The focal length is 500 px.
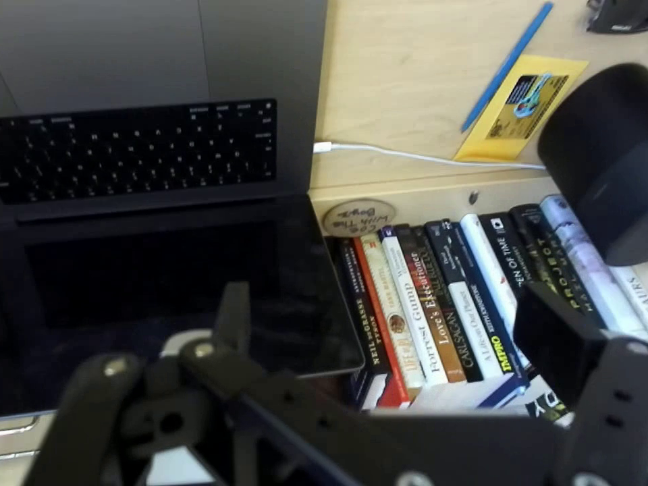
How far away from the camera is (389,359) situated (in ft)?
1.80

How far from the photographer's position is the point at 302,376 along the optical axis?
0.38m

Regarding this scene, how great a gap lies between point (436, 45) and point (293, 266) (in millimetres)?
241

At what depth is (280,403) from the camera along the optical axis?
0.09 metres

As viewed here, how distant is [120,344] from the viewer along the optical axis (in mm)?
404

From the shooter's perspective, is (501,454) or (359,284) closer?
(501,454)

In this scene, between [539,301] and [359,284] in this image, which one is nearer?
[539,301]

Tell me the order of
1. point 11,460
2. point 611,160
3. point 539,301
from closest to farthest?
point 539,301 < point 611,160 < point 11,460

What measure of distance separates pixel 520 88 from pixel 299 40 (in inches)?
9.66

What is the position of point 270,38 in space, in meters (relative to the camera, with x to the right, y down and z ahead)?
(-0.044, -0.167, 0.401)

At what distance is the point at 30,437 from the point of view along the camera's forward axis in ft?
1.94

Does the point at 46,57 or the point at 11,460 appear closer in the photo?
the point at 46,57

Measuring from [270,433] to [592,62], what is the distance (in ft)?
1.80

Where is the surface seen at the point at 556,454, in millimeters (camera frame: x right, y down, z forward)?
(36, 33, 80)

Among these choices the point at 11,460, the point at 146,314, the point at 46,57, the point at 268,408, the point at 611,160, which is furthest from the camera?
the point at 11,460

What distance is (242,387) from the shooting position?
0.307 ft

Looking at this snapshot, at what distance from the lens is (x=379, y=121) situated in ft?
1.71

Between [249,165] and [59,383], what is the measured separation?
26.9 cm

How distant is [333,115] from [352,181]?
0.347 ft

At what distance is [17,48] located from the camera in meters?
0.37

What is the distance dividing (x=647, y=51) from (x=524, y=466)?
56.1 cm

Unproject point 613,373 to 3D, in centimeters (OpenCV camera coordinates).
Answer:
(5.8, 2.6, 10.4)

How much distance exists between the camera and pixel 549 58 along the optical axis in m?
0.50
